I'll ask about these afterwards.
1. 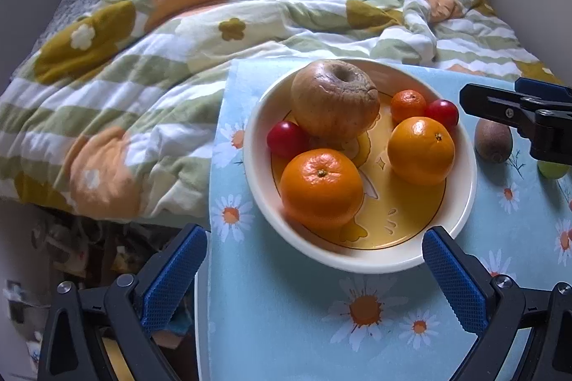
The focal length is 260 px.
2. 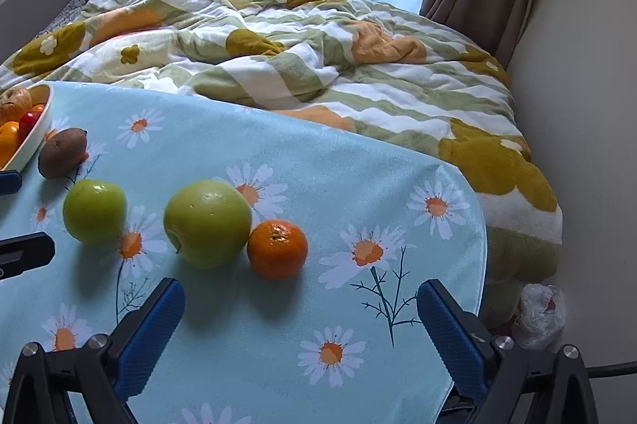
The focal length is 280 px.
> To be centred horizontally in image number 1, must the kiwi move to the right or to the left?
Left
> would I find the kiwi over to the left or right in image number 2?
Left
